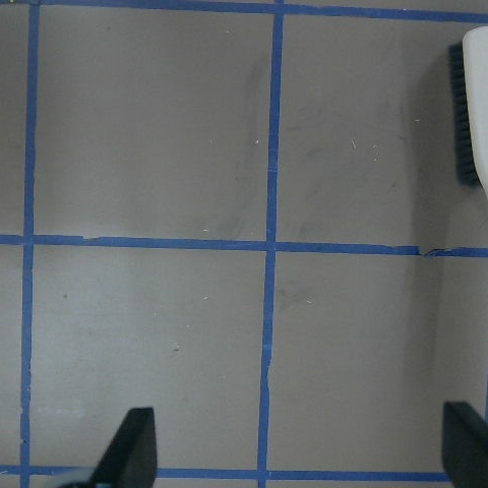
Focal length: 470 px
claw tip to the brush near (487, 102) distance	38 centimetres
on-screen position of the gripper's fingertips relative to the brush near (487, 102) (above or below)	below
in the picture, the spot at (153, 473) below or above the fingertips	below
